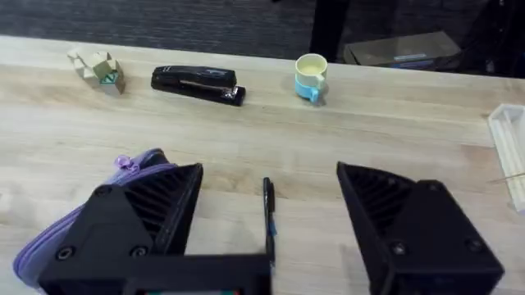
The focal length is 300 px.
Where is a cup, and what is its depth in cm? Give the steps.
Pixel: (310, 64)
Endpoints: (307, 98), (312, 53)
Apparent size = √((312 − 307)² + (98 − 53)²) = 45 px
True size ≈ 8.2 cm
Depth = focal length × true size ÷ apparent size = 300 × 8.2 ÷ 45 = 54.7 cm
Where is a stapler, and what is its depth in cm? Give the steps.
Pixel: (207, 83)
Endpoints: (153, 72), (245, 90)
Apparent size = √((245 − 153)² + (90 − 72)²) = 94 px
True size ≈ 17.6 cm
Depth = focal length × true size ÷ apparent size = 300 × 17.6 ÷ 94 = 56.2 cm
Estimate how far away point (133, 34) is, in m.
2.089
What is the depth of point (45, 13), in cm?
222.6
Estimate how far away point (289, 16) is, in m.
2.171
